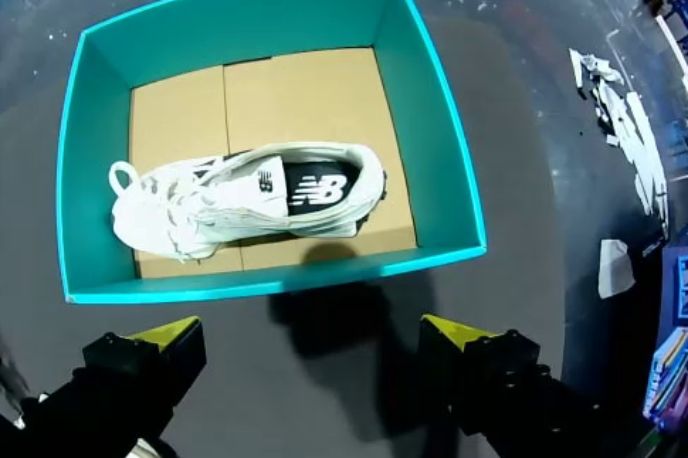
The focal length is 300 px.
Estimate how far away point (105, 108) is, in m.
0.290
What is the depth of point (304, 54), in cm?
37.2
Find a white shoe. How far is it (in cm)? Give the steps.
Position in the image: (248, 192)
Endpoints: (244, 153), (254, 238)
Span in pixels = √((254 − 244)² + (238 − 153)²) = 86 px
Real span ≈ 7.5 cm
Distance from the camera = focal length × real span / span in pixels = 300 × 7.5 / 86 = 26.2 cm
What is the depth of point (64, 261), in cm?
19.9
